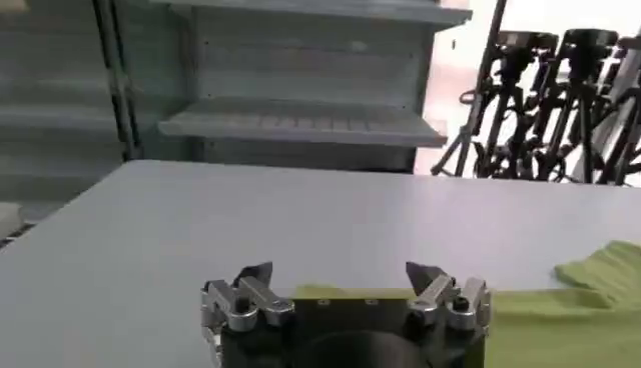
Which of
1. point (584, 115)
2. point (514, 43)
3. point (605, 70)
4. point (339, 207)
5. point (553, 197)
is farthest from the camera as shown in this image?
point (605, 70)

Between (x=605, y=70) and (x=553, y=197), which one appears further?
(x=605, y=70)

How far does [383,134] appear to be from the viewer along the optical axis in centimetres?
104.5

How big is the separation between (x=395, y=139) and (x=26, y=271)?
0.928m

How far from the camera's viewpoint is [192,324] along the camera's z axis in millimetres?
268

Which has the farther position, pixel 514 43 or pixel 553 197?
pixel 514 43

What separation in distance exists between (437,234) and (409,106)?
1.055 m

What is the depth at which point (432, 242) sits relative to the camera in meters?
0.398

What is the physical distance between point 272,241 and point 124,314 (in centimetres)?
15.8

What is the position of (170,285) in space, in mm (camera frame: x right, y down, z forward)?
(-140, 91, 306)

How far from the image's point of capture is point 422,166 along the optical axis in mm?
1501

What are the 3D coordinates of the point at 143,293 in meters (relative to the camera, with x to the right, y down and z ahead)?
(-0.160, 0.095, 0.295)

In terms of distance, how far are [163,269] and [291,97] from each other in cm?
110.6

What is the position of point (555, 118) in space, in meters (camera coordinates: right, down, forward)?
(0.891, -0.266, 1.250)

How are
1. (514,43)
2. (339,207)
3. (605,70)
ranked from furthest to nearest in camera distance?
1. (605,70)
2. (514,43)
3. (339,207)

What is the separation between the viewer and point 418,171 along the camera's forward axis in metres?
1.505

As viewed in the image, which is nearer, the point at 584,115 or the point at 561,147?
the point at 584,115

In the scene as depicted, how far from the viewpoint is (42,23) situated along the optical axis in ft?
3.904

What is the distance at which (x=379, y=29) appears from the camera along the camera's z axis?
124.1 centimetres

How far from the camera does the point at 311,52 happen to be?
1.265 m

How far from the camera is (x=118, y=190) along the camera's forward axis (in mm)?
465

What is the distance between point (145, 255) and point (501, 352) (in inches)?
13.50

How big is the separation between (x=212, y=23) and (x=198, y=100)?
28.6 cm
